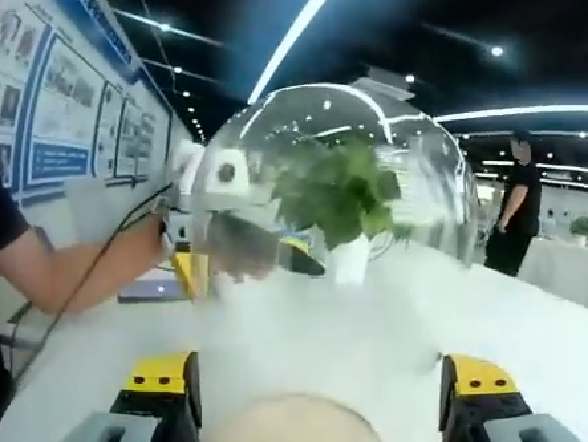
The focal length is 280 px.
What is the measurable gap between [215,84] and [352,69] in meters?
2.391

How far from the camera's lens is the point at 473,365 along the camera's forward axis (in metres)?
0.072

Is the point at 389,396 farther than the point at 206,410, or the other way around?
the point at 389,396

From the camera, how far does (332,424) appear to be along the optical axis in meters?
0.209

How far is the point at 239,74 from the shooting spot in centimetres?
402.1

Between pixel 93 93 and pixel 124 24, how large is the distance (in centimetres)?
104.2

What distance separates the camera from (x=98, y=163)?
254.4 centimetres

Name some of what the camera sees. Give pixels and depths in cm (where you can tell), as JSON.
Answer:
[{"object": "potted plant", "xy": [341, 194]}, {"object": "white table", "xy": [520, 347], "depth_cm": 34.0}, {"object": "dome", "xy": [414, 174]}]

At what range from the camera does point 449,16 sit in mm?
1882

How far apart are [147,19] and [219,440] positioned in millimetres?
3962

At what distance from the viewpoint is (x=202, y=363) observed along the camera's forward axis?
30.4 cm

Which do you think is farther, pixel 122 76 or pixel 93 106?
pixel 122 76

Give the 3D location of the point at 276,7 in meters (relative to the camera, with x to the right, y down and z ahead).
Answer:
(-0.240, -2.257, 2.338)

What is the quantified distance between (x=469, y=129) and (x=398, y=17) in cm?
280.7

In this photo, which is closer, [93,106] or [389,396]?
[389,396]

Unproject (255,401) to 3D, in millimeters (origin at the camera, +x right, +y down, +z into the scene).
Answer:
(-42, 177, 234)

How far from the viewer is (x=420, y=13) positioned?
2.007m

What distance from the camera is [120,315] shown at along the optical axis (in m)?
0.365
